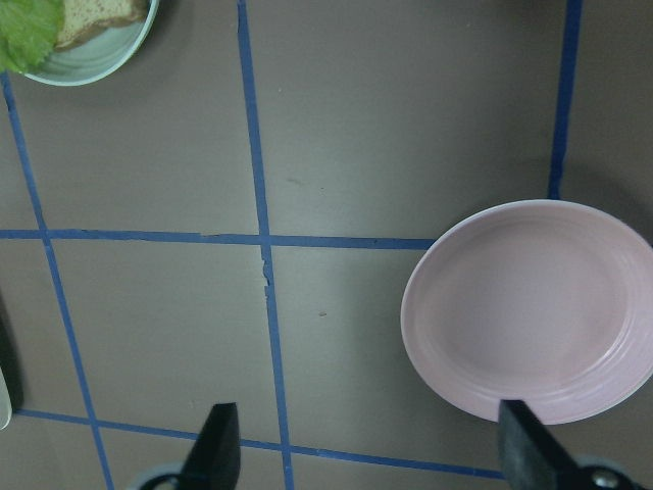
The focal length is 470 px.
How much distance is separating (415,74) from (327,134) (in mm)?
84

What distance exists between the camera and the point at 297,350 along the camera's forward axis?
0.468m

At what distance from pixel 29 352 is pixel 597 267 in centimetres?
59.9

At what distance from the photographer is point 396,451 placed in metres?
0.483

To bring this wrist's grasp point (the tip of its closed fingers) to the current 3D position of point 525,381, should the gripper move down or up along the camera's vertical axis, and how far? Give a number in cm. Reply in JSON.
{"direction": "down", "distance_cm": 6.0}

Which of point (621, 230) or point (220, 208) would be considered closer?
point (621, 230)

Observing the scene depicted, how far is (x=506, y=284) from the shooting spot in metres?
0.391

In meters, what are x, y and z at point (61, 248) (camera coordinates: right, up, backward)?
(-0.277, -0.002, -0.490)

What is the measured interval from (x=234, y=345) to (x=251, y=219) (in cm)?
13.7

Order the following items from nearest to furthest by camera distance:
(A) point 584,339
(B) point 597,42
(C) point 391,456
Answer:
1. (B) point 597,42
2. (A) point 584,339
3. (C) point 391,456

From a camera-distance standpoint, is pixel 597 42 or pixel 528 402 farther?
pixel 528 402

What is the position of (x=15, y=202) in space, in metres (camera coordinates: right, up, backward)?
(-0.321, 0.045, -0.484)

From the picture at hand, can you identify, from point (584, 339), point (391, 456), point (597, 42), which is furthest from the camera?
point (391, 456)

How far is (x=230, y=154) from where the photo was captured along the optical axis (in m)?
0.415

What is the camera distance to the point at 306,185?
0.409 meters

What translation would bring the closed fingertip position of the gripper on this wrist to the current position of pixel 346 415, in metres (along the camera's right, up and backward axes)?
(0.005, -0.115, -0.322)

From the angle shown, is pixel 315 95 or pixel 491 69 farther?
pixel 315 95

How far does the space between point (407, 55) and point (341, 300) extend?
0.216 m

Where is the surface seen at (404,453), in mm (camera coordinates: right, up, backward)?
(77, -211, -482)

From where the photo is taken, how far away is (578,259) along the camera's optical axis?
0.369 m

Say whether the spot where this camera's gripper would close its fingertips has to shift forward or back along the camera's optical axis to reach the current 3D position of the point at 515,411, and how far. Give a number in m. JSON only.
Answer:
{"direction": "back", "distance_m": 0.023}

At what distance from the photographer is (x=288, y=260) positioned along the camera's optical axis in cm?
43.7

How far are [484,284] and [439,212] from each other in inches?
2.78

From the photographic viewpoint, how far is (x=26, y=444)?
0.609m

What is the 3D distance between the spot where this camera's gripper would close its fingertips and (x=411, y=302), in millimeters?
236

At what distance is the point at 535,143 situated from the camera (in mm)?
357

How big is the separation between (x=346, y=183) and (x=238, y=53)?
5.39 inches
